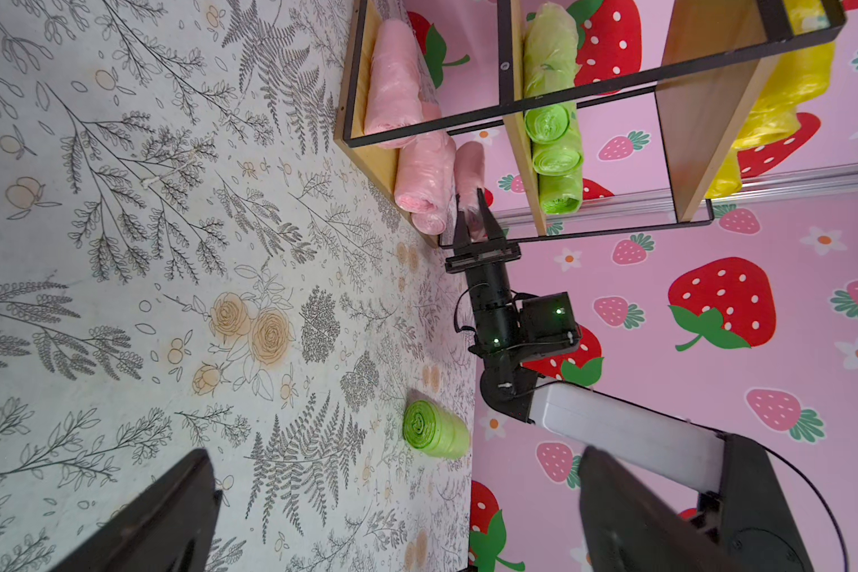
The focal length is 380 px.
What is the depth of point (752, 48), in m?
0.245
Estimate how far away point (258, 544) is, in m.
0.254
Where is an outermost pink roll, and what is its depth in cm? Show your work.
Pixel: (392, 111)
Edges: (370, 76), (419, 76)
Size in pixels = 419 - 370 = 49 px
Real size ≈ 5.3 cm
Distance = focal length * real size / size in pixels = 380 * 5.3 / 49 = 41.1 cm
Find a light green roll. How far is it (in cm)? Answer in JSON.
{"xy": [558, 156], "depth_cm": 39.9}
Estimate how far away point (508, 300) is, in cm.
47.8
